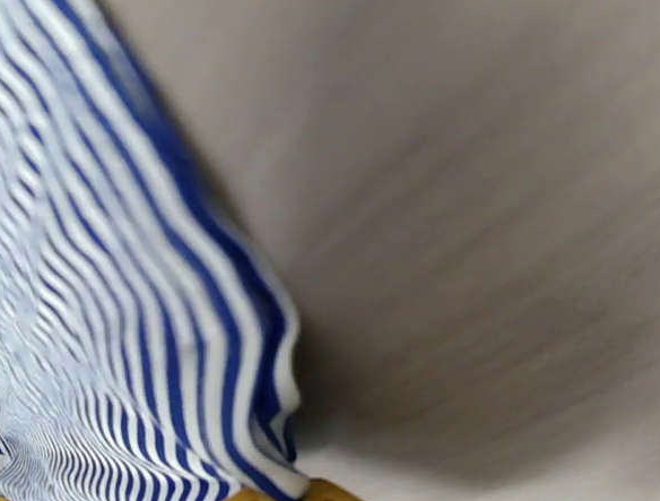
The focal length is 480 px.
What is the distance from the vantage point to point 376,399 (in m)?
0.084

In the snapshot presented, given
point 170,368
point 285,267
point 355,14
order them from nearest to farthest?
1. point 355,14
2. point 285,267
3. point 170,368

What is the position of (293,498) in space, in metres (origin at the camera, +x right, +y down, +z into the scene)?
(-0.006, 0.045, 0.078)

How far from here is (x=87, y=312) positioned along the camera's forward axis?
0.389 ft

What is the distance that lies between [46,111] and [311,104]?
70 millimetres

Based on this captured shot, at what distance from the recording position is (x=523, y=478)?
0.076 m

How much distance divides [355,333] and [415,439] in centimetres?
2.5

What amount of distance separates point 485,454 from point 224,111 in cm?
7.5

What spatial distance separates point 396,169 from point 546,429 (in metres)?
0.050

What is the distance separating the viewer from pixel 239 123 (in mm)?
73

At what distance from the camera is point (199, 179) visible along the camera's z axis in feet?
0.269

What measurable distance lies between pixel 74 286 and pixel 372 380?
0.086 meters

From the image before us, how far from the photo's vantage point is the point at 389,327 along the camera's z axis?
7.6 cm

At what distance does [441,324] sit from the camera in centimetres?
7.2

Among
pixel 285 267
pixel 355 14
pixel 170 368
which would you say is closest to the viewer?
pixel 355 14

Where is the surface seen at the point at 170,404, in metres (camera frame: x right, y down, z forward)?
(-0.041, 0.039, 0.113)

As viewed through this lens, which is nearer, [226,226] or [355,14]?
[355,14]

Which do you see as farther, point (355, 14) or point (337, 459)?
point (337, 459)

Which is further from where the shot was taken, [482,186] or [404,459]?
[404,459]

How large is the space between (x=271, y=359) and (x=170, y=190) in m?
0.037

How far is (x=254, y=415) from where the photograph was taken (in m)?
0.091

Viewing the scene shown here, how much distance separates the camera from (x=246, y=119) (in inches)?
2.83

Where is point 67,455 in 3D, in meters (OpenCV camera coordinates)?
(-0.131, 0.103, 0.195)
